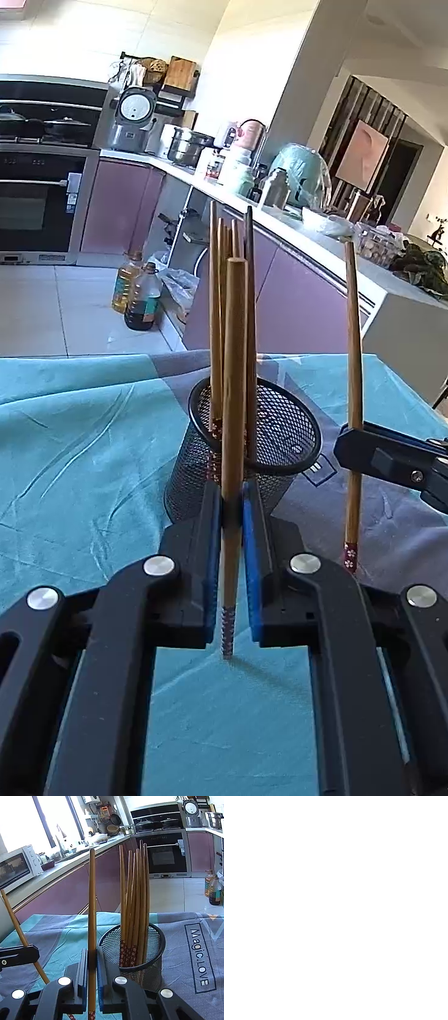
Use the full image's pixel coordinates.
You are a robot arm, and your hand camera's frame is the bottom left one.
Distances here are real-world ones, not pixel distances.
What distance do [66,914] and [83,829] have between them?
175.0 cm

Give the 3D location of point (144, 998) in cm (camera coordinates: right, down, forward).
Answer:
(1.8, 4.4, 6.3)

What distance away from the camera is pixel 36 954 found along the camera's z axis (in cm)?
13.7

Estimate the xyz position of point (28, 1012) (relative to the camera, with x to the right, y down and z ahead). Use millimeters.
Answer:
(-41, 54, 54)

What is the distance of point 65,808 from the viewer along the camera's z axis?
1.84m

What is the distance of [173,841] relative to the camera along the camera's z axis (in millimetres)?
1938

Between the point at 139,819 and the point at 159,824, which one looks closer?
the point at 159,824

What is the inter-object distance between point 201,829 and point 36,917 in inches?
88.54

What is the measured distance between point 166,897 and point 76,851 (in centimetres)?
125.2

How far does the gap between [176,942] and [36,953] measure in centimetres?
25.3

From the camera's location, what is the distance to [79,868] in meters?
1.11

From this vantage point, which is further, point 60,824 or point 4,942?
point 60,824

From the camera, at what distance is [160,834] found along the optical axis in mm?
1961

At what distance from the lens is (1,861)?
0.71 m

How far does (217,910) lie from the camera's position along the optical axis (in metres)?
1.35

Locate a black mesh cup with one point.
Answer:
(151, 975)

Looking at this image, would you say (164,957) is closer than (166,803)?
Yes

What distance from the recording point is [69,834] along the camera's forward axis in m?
1.95
